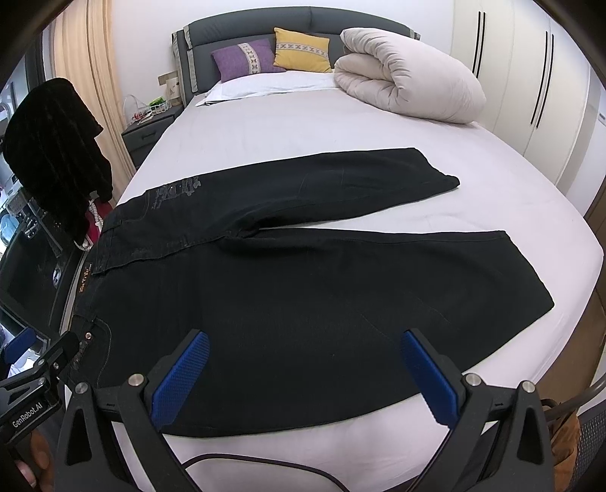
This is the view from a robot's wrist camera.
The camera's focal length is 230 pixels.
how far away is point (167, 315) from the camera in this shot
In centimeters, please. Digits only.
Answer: 23.9
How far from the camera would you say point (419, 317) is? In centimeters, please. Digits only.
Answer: 23.2
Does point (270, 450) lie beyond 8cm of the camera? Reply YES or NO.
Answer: YES.
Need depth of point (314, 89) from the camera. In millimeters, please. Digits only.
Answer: 1058
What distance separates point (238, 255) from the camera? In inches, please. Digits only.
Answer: 11.3
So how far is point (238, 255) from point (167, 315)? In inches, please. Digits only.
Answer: 4.6
